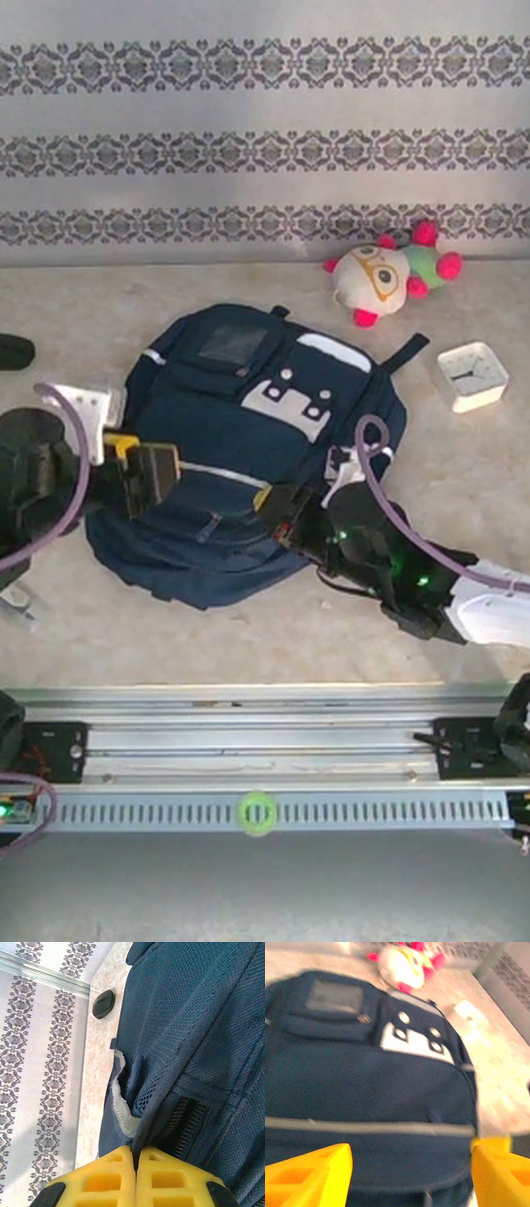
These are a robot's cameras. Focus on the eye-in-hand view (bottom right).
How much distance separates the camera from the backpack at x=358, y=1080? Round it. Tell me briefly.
About 10 inches from the camera.

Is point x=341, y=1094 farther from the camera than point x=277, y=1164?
yes

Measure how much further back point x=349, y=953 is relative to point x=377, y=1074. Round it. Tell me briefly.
Depth difference is 12 inches.

